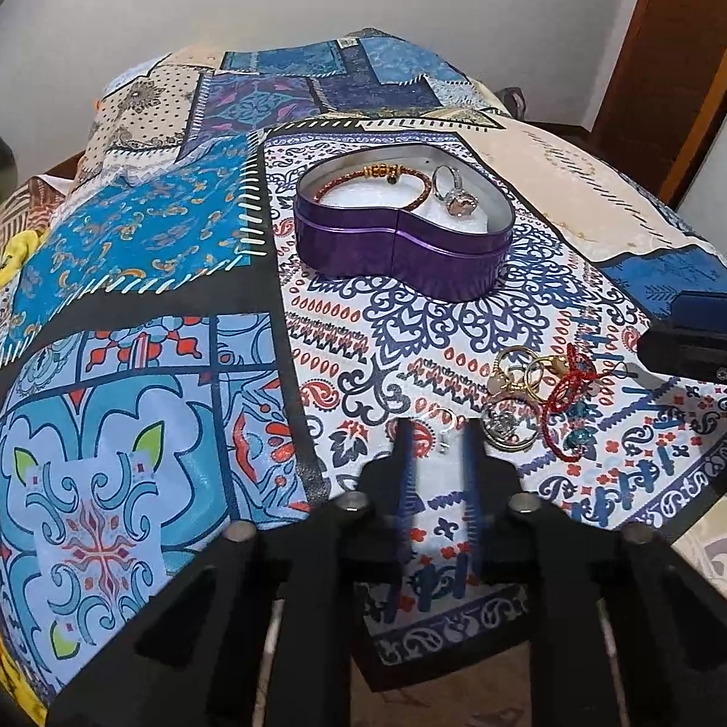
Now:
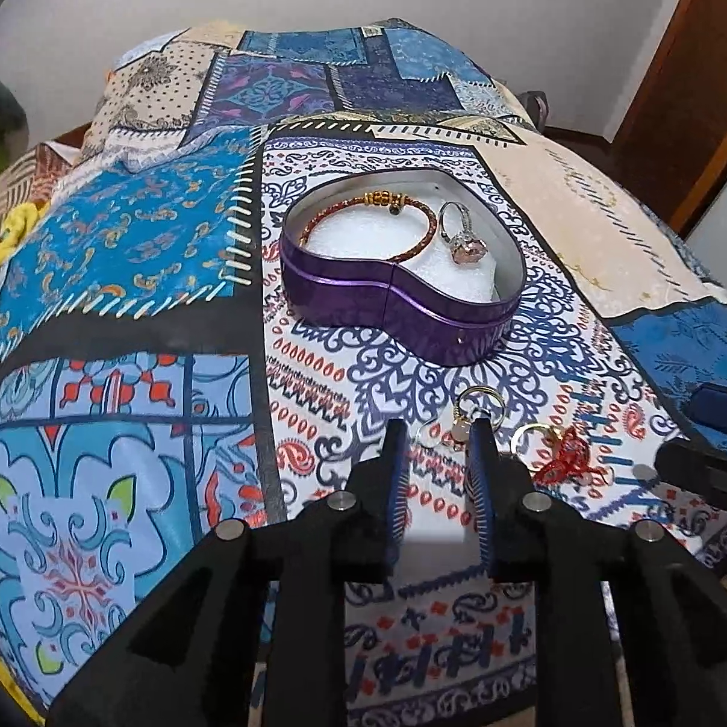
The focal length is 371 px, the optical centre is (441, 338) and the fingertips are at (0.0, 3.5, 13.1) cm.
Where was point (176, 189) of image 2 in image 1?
[183, 190]
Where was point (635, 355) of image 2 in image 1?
[625, 289]
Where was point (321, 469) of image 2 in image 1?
[347, 401]
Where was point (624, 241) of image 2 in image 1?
[605, 202]
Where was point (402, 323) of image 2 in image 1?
[409, 270]
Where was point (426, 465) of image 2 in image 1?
[445, 384]
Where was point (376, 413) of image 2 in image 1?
[392, 343]
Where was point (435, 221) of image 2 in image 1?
[429, 182]
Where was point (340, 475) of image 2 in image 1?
[365, 406]
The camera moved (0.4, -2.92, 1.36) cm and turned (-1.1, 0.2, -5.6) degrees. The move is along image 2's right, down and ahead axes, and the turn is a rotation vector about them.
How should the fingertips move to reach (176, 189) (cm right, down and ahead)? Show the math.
Match in image 1: (183, 190)
Lens distortion: too large to triangulate
Estimated depth ≈ 19.6 cm
Right of the camera ≈ -18.7 cm
Down from the camera ≈ -10.5 cm
From the fingertips = (right, down, depth) - fingertips = (-18.7, -10.5, 19.6) - (0.0, 3.5, 13.1) = (-18.7, -14.0, 6.5) cm
Between the fingers? no
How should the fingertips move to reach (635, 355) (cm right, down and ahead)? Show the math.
Match in image 1: (625, 289)
Lens distortion: too large to triangulate
Estimated depth ≈ 17.0 cm
Right of the camera ≈ 9.8 cm
Down from the camera ≈ 0.9 cm
From the fingertips = (right, down, depth) - fingertips = (9.8, 0.9, 17.0) - (0.0, 3.5, 13.1) = (9.8, -2.6, 3.9) cm
Between the fingers? no
